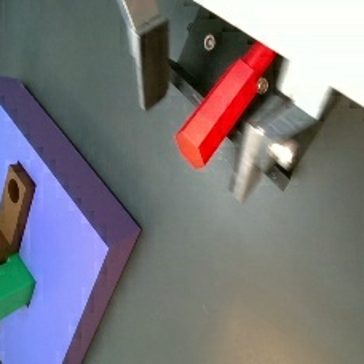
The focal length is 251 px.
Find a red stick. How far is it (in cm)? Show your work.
Position in the image: (224, 104)
Opposite edges: (210, 91), (241, 115)
Size in pixels = sqrt((241 - 210)^2 + (115 - 91)^2) = 39 px
Actual size ≈ 2.3 cm
Depth = focal length * actual size / size in pixels = 251 * 2.3 / 39 = 14.8 cm
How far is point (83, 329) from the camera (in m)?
0.272
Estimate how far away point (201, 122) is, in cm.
14.2
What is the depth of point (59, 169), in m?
0.251
